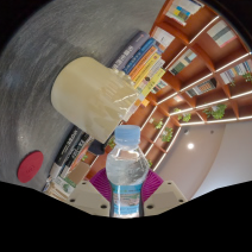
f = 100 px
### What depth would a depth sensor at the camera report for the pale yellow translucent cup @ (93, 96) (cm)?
9.0 centimeters

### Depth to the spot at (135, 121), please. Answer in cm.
247.9 centimeters

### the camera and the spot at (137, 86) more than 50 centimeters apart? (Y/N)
N

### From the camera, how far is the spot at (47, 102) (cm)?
9.7 centimeters

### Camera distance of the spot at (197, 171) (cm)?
137.2 centimeters

